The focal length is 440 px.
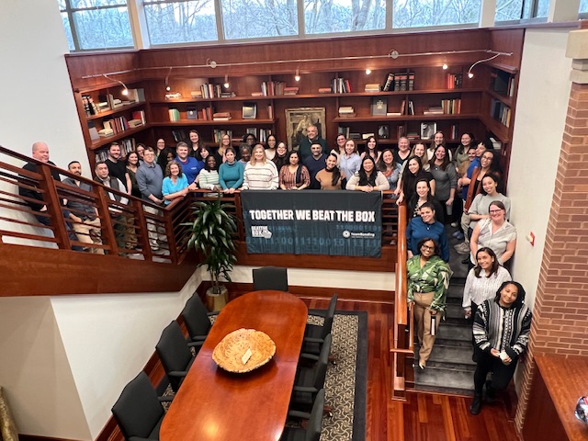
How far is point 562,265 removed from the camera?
11.7 feet

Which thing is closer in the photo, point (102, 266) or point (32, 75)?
point (102, 266)

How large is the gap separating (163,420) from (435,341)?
122 inches

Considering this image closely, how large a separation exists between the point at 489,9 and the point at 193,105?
5.63 metres

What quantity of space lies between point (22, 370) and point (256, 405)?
253cm

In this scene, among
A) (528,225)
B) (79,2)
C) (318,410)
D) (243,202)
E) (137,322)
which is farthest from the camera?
(79,2)

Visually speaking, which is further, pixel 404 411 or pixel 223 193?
pixel 223 193

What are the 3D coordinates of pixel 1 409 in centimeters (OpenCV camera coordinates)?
(-295, 190, 442)

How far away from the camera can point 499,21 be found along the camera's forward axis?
7609 mm

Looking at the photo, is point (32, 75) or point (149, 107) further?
point (149, 107)

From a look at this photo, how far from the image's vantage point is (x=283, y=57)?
788 cm

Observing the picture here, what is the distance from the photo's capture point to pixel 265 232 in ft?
21.0

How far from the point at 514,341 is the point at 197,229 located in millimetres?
4056

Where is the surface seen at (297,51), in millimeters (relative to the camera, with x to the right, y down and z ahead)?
(57, -2994, 7793)

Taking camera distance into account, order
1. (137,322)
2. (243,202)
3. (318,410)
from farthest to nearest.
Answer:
1. (243,202)
2. (137,322)
3. (318,410)

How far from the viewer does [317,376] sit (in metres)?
3.89

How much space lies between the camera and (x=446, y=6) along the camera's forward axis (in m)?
7.74

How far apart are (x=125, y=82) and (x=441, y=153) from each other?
5654 millimetres

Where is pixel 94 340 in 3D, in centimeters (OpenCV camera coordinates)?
(-205, 123, 450)

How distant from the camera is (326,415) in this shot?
14.8 ft

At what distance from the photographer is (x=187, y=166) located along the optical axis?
6.72 m

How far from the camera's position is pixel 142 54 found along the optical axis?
838 centimetres

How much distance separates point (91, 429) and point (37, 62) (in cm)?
464
